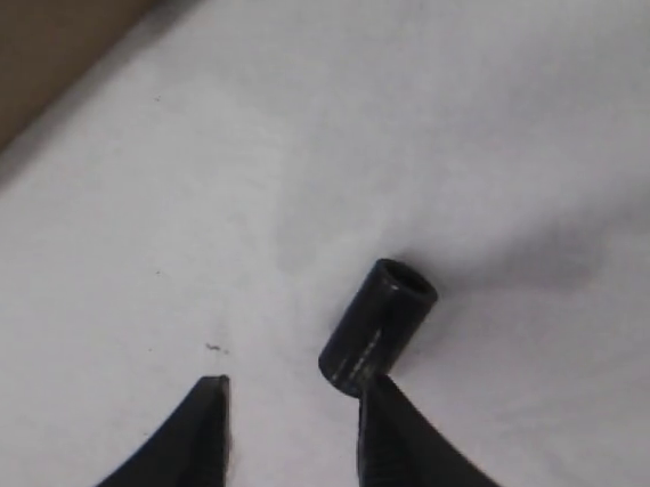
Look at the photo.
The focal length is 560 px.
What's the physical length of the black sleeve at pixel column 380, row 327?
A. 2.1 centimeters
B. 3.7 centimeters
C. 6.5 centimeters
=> B
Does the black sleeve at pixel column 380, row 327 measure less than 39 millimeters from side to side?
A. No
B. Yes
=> B
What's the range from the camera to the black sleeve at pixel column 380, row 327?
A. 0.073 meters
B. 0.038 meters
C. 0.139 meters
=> C
